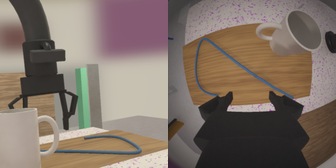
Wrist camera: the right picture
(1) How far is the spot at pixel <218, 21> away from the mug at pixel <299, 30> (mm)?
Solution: 215mm
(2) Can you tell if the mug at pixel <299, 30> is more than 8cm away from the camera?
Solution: yep
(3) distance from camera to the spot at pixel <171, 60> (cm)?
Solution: 103.4cm
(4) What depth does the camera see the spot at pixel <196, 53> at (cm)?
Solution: 17.1cm
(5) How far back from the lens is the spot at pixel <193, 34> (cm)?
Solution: 15.9cm
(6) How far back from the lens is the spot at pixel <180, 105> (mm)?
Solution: 1356mm
